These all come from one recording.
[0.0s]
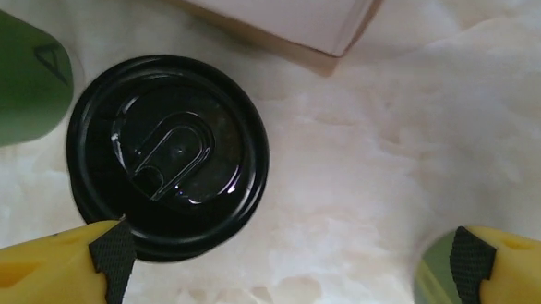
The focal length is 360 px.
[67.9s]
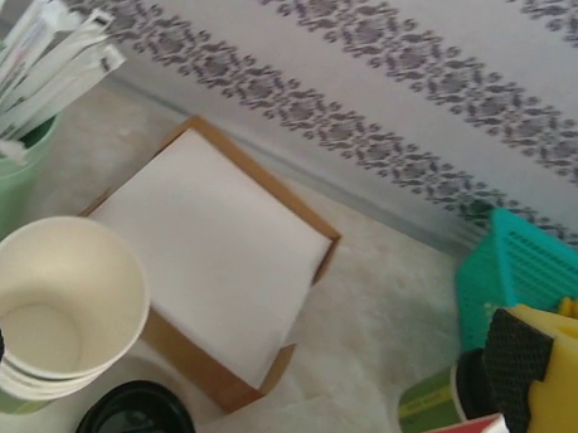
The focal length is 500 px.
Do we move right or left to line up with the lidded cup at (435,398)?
Right, no doubt.
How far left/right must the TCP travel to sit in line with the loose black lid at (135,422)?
7.9 cm left.
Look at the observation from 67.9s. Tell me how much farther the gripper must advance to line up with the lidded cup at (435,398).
23.1 cm from the fingertips.
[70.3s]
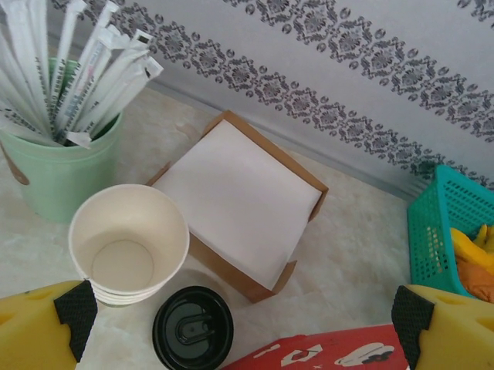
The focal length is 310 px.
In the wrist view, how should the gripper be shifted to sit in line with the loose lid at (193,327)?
Roughly 5.7 cm left and 22.2 cm down.
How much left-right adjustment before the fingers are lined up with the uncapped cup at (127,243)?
Roughly 12.6 cm left for the uncapped cup at (127,243).
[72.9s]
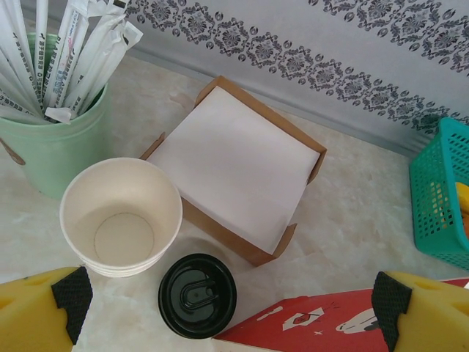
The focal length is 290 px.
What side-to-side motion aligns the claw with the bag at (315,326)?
I'd say 6.6 cm right.
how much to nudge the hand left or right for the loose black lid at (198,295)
It's 3.9 cm left.
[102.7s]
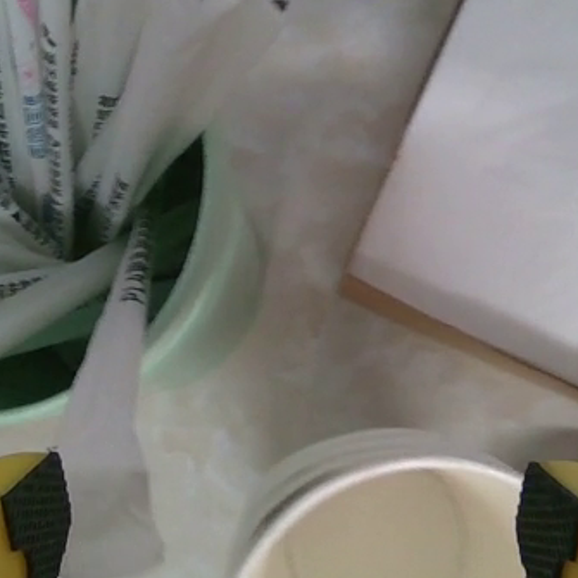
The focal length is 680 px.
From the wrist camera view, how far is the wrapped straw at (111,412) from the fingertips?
approx 4.3 cm
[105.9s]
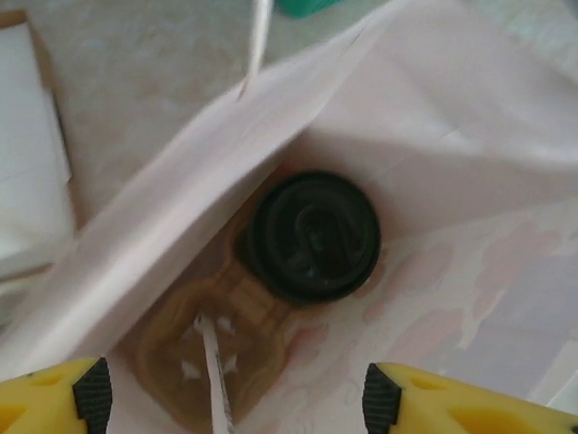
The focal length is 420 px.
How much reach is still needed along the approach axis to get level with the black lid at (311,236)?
16.5 cm ahead.
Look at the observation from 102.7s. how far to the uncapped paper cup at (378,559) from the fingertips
That's about 16.3 cm.
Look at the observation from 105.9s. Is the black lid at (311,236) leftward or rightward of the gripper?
Right, no doubt.
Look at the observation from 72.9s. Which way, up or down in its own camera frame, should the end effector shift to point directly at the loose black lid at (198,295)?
Go down.
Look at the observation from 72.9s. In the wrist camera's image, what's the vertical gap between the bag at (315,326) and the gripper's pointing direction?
Offset is 13.0 cm down.
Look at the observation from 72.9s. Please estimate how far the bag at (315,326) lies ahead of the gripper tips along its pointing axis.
8.1 cm or so.
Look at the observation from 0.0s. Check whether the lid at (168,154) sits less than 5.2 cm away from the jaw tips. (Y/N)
N
